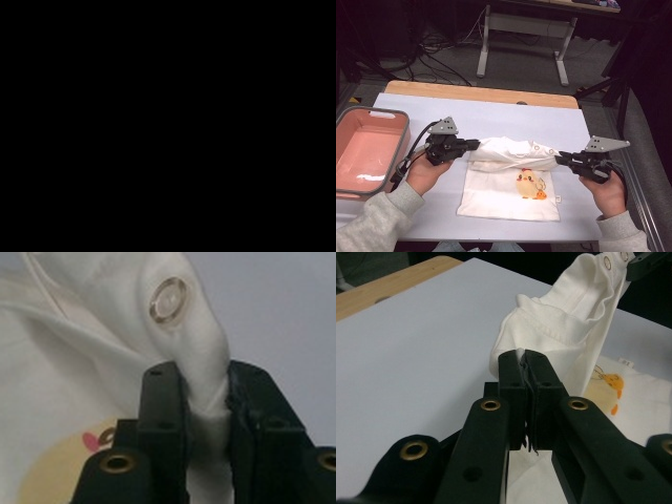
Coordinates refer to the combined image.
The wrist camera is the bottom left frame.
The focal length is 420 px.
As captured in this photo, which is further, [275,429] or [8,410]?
[8,410]

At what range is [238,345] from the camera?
0.28m

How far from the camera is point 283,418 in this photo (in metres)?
0.08

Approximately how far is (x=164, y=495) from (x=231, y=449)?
2.3 centimetres

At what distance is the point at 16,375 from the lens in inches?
10.66

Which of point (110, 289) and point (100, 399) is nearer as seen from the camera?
point (110, 289)

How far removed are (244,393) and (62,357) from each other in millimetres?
210

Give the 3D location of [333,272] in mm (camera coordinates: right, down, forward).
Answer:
(135, -86, 337)

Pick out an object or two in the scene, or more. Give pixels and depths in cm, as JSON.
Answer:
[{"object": "white garment", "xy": [137, 301], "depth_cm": 10.5}, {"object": "snap fasteners", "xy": [169, 299], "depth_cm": 10.1}]

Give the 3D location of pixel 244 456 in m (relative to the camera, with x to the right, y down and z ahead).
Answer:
(0.015, 0.016, 0.084)

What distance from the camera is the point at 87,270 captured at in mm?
120

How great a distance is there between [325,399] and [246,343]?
6.4 centimetres

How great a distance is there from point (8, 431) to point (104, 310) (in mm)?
160

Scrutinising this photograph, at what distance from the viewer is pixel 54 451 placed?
238 mm

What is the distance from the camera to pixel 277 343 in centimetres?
28.6

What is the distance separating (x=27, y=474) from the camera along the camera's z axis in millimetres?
230

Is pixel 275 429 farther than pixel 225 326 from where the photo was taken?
No

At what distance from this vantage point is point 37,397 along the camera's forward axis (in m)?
0.26
